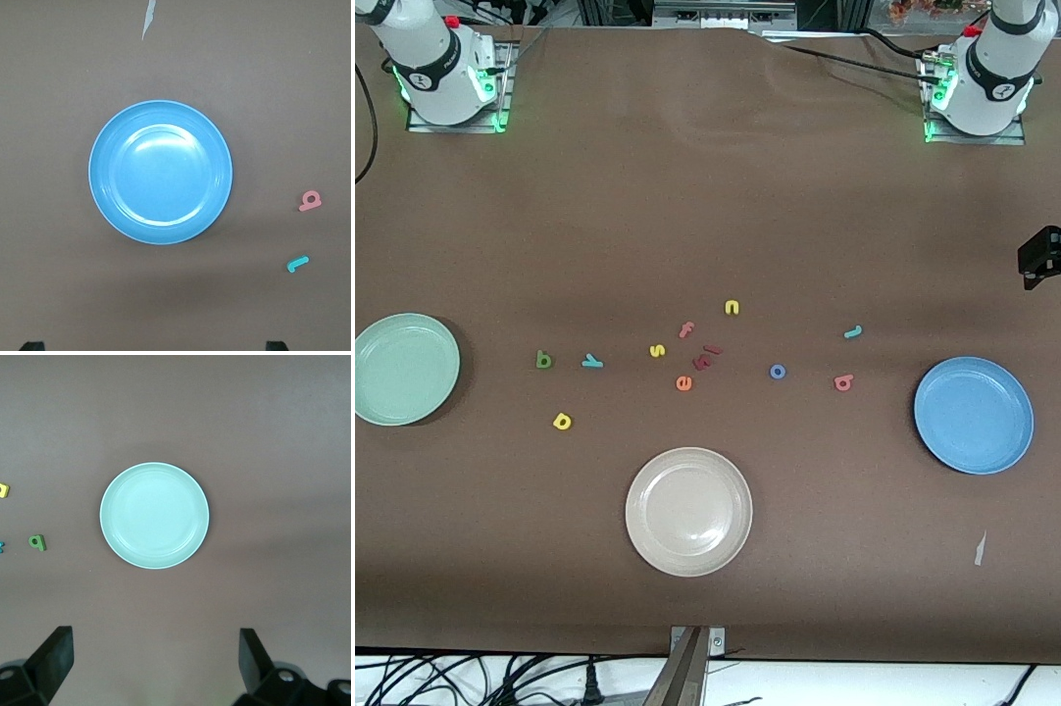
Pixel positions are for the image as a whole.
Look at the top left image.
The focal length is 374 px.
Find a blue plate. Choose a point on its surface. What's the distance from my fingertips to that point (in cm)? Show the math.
Where the fingertips would meet: pixel (156, 350), depth ≈ 16.4 cm
Blue plate: pixel (162, 171), depth ≈ 53.0 cm
Ahead = object depth − fingertip depth = 53.0 − 16.4 = 36.6 cm
Right of the fingertips ≈ -1.5 cm
Down from the fingertips ≈ -11.5 cm
Total distance = √(ahead² + right² + down²) = √(36.6² + (-1.5)² + (-11.5)²) = 38.4 cm
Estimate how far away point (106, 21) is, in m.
0.508
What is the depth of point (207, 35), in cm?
50.6
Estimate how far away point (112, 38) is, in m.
0.511
